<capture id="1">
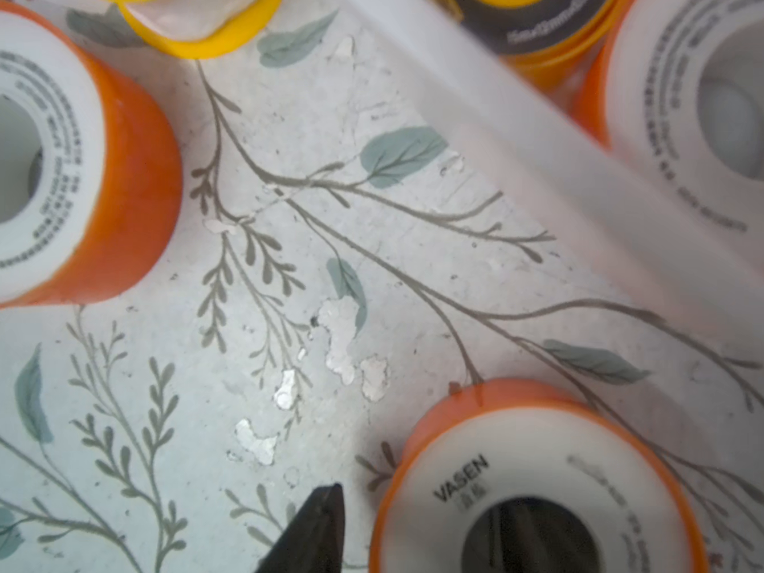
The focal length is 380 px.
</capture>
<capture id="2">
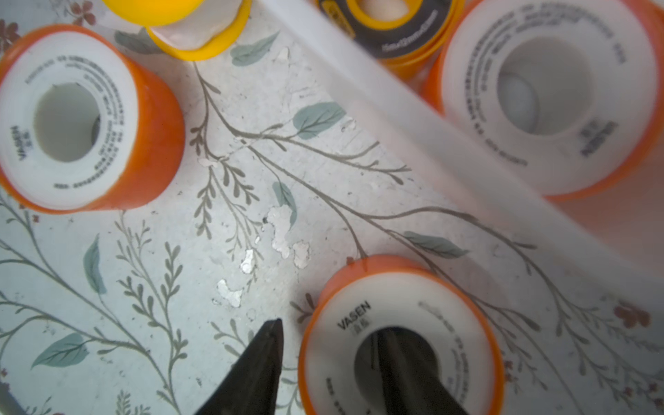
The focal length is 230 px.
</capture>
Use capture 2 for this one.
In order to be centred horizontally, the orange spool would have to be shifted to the right.
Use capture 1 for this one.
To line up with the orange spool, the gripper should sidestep left.
